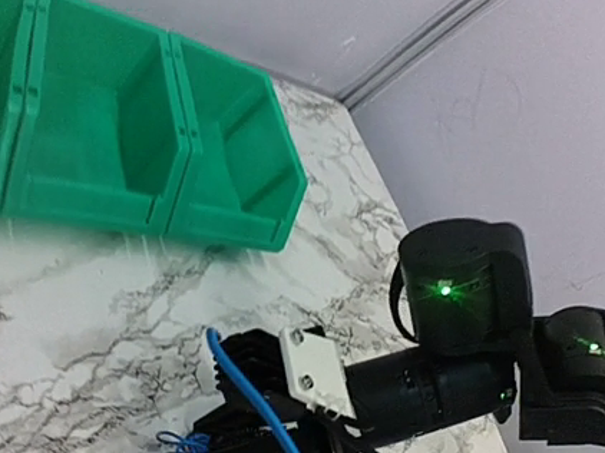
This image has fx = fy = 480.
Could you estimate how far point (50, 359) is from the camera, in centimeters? 26.2 centimetres
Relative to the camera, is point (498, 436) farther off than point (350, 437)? yes
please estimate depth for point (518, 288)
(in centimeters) 23.3 centimetres
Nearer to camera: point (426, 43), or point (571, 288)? point (571, 288)
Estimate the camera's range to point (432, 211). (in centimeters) 73.7 centimetres
